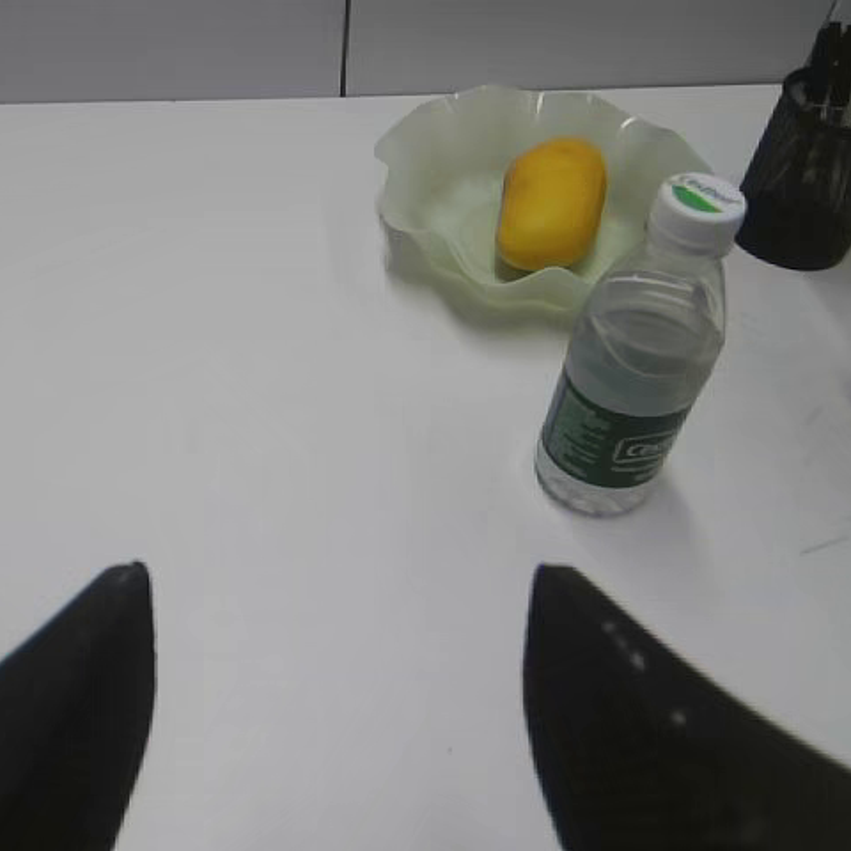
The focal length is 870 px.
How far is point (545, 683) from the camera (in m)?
0.11
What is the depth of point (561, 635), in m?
0.10
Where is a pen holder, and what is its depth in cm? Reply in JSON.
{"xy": [811, 187], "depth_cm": 53.1}
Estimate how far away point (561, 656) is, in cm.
10.3
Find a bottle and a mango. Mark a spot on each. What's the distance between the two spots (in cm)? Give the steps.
Bottle: at (646, 344), depth ≈ 35.1 cm
Mango: at (555, 185), depth ≈ 53.4 cm
Gap in the image plane ≈ 10.9 cm
Depth gap = 53.4 - 35.1 = 18.3 cm
Straight-line distance = √(gap in the image plane² + depth gap²) = √(10.9² + 18.3²) = 21.3 cm
